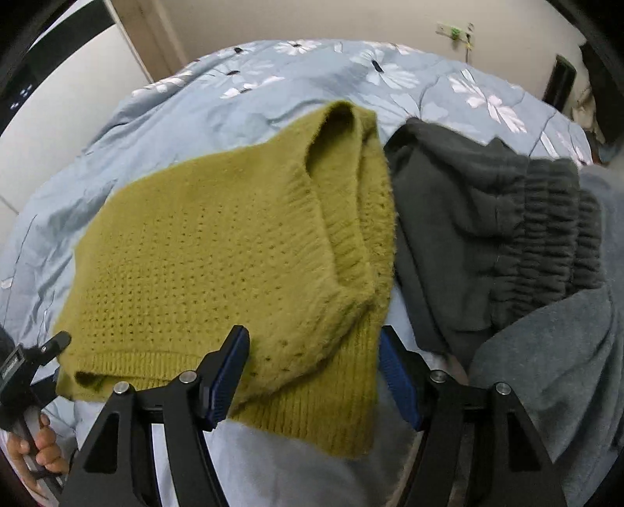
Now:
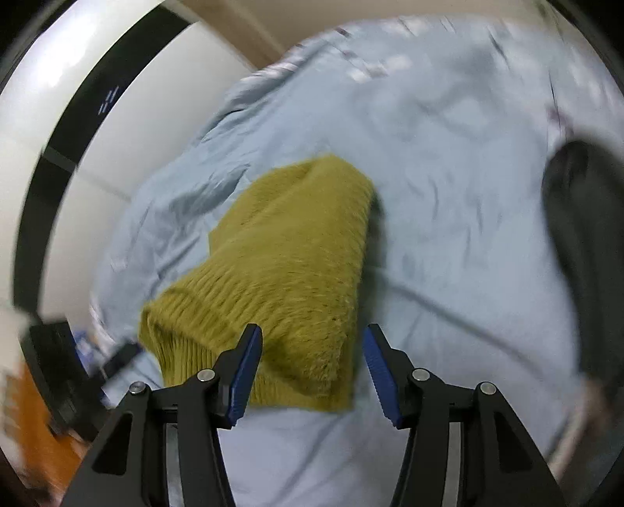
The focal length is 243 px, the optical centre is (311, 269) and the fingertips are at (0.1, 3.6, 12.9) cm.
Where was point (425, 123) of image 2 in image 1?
[263, 138]
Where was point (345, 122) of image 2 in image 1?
[198, 138]
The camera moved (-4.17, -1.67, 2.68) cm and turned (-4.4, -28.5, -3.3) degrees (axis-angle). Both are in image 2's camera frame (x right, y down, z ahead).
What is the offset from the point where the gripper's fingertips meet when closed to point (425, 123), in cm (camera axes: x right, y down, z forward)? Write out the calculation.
Same point in image 1: (263, 138)
Lens distortion: too large to triangulate
Depth by eye ≈ 21.2 cm
Right of the camera ≈ 12.7 cm
Down from the camera ≈ -16.2 cm
Offset = (right, down, depth) − fingertips = (12.7, -16.2, 21.2) − (0.1, 3.6, 12.9) = (12.6, -19.8, 8.3) cm
Between the fingers? no
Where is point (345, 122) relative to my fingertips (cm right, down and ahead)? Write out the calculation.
Same point in image 1: (198, 138)
Lens distortion: too large to triangulate
Depth by eye ≈ 25.3 cm
Right of the camera ≈ 4.1 cm
Down from the camera ≈ -17.8 cm
Offset = (right, down, depth) − fingertips = (4.1, -17.8, 25.3) − (0.1, 3.6, 12.9) = (4.0, -21.4, 12.4) cm
Between the fingers? no
